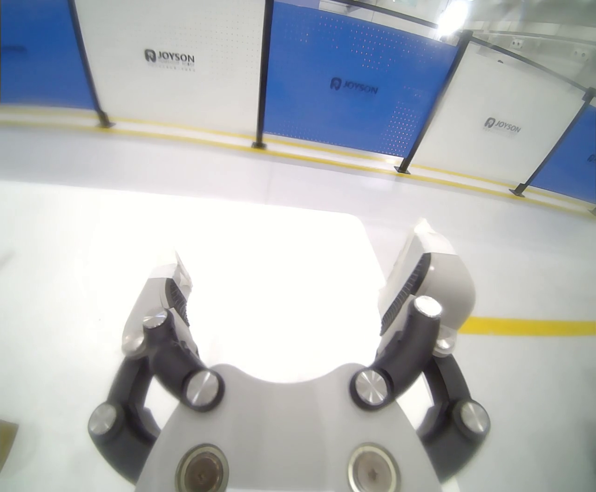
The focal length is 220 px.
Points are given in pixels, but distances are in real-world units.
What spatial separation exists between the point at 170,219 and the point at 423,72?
2.165m

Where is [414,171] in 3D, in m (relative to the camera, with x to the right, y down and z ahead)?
(1.210, -0.673, 2.202)

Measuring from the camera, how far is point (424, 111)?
72.39 inches

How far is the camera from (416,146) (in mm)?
2040

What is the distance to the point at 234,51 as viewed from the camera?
160.6 cm

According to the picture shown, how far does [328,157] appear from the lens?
210.9 cm

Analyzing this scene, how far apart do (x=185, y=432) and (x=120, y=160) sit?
6.964 ft

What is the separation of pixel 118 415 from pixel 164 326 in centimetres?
2.9

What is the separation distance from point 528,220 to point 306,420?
9.634 ft

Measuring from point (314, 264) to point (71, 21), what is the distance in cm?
261.3

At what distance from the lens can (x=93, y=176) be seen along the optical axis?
1.478 meters

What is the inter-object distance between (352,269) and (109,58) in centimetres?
248.5

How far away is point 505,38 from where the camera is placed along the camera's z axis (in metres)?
1.459

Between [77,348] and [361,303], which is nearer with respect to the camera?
[77,348]

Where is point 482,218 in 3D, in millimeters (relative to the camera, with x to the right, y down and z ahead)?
(1608, -178, 1838)

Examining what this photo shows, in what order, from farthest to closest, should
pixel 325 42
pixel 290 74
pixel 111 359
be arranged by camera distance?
1. pixel 290 74
2. pixel 325 42
3. pixel 111 359

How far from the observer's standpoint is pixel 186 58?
5.379 ft

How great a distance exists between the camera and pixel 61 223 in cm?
34.9

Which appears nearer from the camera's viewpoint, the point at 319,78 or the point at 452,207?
the point at 319,78

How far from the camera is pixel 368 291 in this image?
1.125 feet

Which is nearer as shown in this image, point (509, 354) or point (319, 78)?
point (509, 354)

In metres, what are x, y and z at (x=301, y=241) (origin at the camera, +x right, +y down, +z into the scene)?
(0.014, 0.004, 0.401)

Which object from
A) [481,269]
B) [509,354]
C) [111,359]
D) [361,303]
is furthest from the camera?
[481,269]
